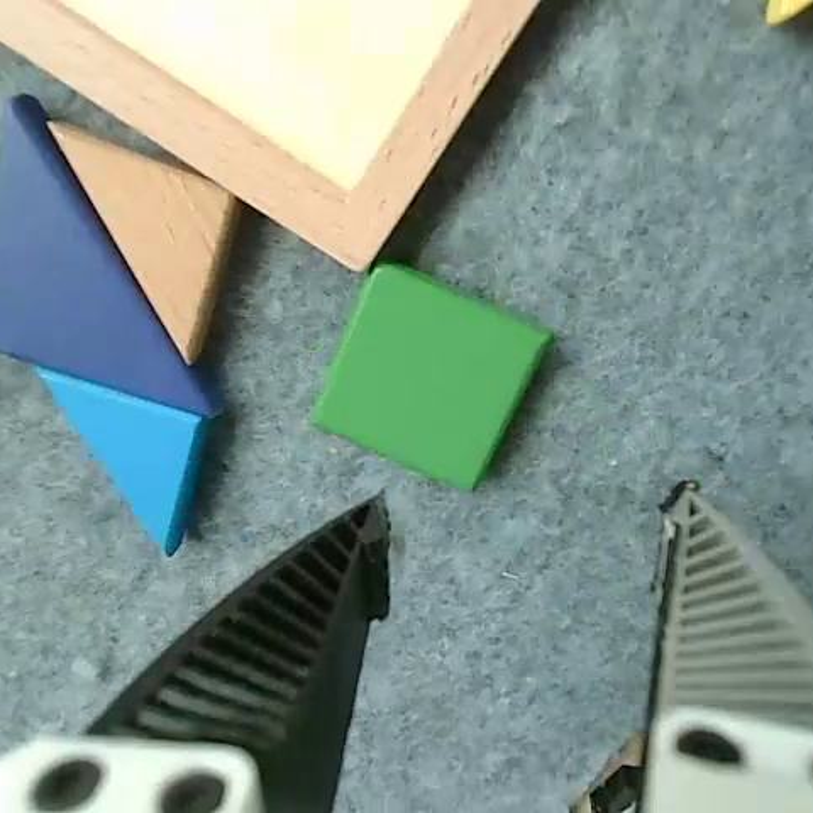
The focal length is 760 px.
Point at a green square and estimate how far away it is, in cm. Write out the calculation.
Position in the image: (432, 373)
Opposite edges: (343, 337), (513, 413)
Apparent size = sqrt((513 - 343)**2 + (413 - 337)**2) = 186 px
Real size ~ 3.5 cm
Depth = focal length * real size / apparent size = 760 * 3.5 / 186 = 14.3 cm
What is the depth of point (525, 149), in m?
0.14
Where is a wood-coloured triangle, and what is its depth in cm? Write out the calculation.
Position in the image: (153, 229)
Opposite edges: (115, 245), (216, 186)
Apparent size = sqrt((216 - 115)**2 + (245 - 186)**2) = 117 px
Real size ~ 2.2 cm
Depth = focal length * real size / apparent size = 760 * 2.2 / 117 = 14.3 cm
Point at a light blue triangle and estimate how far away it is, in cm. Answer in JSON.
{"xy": [144, 449], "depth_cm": 15.3}
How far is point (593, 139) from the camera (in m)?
0.14
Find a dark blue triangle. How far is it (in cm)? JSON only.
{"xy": [68, 288], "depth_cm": 14.2}
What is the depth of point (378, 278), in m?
0.14
